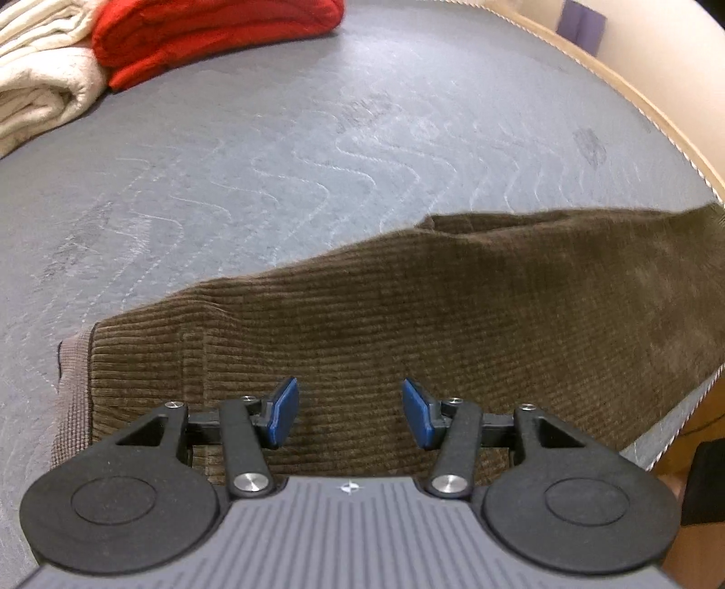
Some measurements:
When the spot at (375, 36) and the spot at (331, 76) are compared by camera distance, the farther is the spot at (375, 36).
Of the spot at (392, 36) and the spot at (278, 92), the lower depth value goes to the spot at (278, 92).
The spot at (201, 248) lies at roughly 0.314 m from the camera.
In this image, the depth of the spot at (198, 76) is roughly 0.525 m.
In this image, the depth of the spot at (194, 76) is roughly 0.527 m.
